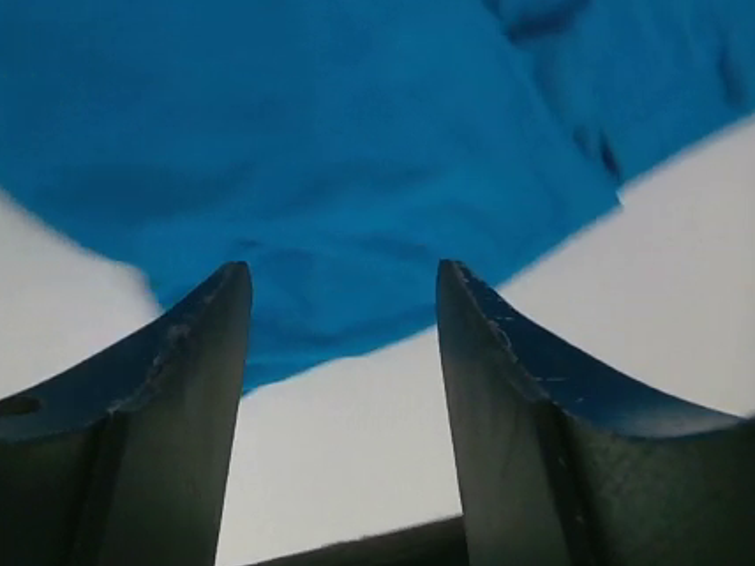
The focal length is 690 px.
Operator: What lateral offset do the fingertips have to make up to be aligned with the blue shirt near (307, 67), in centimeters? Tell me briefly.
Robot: Estimate: 1.5 centimeters left.
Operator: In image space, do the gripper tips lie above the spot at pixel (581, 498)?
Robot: Yes.
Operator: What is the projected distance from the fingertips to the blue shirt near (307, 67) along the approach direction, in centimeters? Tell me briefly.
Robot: About 13.7 centimeters.
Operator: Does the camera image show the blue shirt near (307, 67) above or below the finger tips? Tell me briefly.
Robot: In the camera image, the blue shirt near (307, 67) is above the finger tips.
